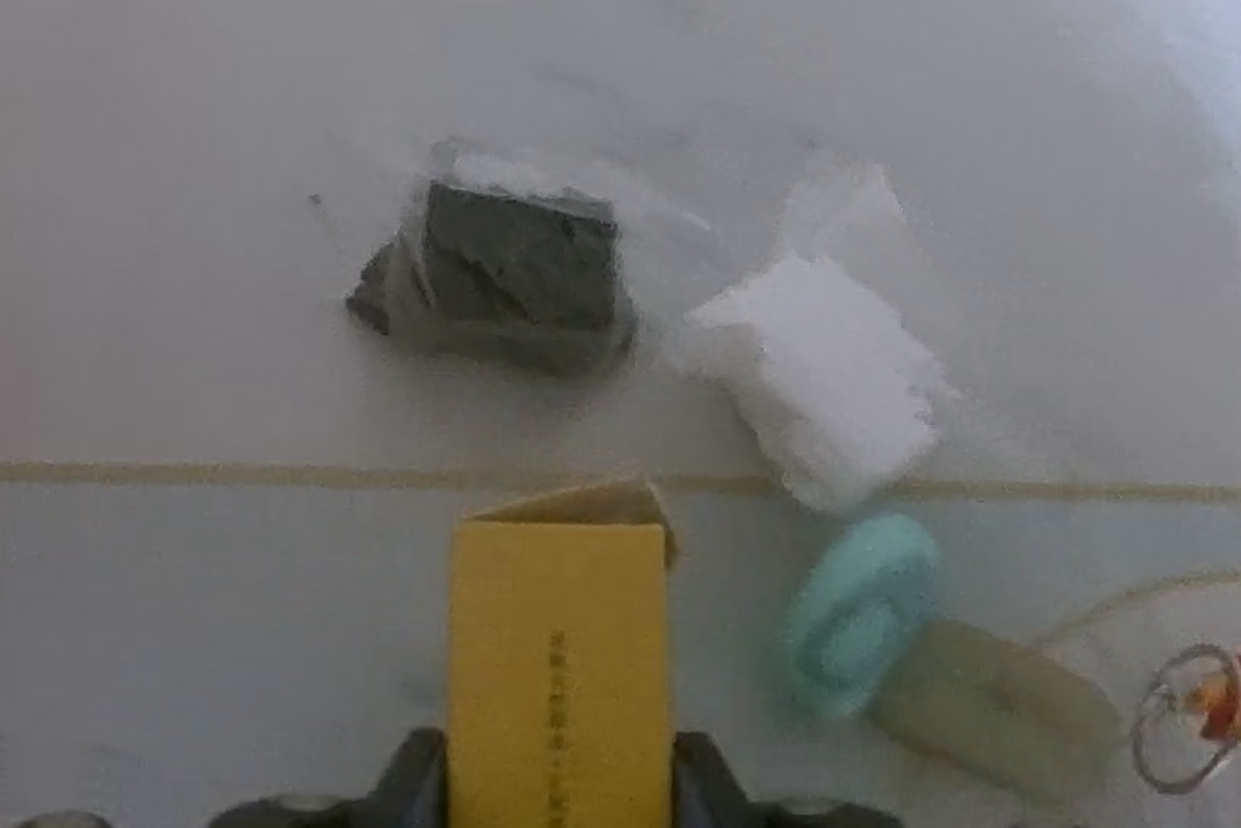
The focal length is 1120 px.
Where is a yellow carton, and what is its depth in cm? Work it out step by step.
Location: (561, 700)
Opposite edges: (449, 751), (670, 751)
Apparent size = 670 − 449 = 221 px
Real size ≈ 2.6 cm
Distance = focal length × real size / apparent size = 1120 × 2.6 / 221 = 13.2 cm
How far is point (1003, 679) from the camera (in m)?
0.184
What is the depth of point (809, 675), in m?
0.185
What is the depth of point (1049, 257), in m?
0.242
